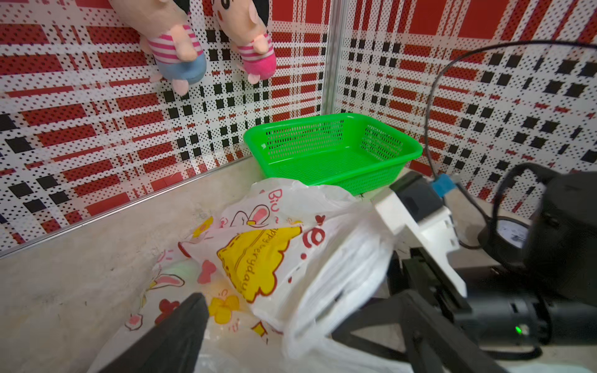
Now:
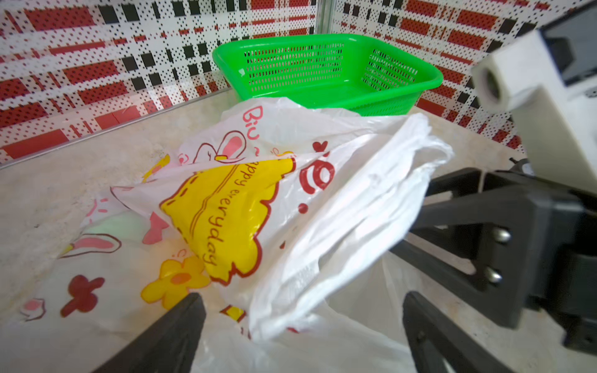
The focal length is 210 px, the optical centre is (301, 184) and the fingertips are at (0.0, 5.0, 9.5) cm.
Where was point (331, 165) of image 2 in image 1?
[323, 231]
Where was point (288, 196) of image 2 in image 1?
[295, 248]
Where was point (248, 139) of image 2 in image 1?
[271, 211]
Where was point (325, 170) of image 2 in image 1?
[319, 234]
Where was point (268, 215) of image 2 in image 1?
[282, 259]
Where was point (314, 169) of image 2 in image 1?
[312, 233]
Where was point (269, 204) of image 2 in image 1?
[283, 252]
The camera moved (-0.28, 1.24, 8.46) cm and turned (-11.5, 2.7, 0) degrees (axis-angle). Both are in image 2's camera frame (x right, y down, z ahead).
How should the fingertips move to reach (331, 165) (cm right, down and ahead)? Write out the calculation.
Match in image 1: (323, 231)
Lens distortion: small, but non-square pixels can throw off triangulation
Depth by eye ≈ 11.9 cm
Right of the camera = (x - centre x) · depth / focal length = (331 - 301) · 11.9 / 210 = 1.7 cm
Down from the camera = (y - centre y) · depth / focal length = (165 - 184) · 11.9 / 210 = -1.1 cm
Offset = (right, down, depth) - fingertips = (1.7, -1.1, 11.9) - (0.0, 5.0, 9.5) = (1.7, -6.1, 2.4) cm
Would the fingertips close on that exact spot? no
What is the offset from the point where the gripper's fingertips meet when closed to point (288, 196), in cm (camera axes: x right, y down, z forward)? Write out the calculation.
Match in image 1: (295, 248)
Lens distortion: small, but non-square pixels can throw off triangulation
Depth by eye ≈ 11.5 cm
Right of the camera = (x - centre x) · depth / focal length = (288 - 301) · 11.5 / 210 = -0.7 cm
Down from the camera = (y - centre y) · depth / focal length = (196 - 184) · 11.5 / 210 = 0.7 cm
Offset = (right, down, depth) - fingertips = (-0.7, 0.7, 11.5) - (0.0, 5.0, 9.5) = (-0.7, -4.3, 2.0) cm
Would the fingertips close on that exact spot? no
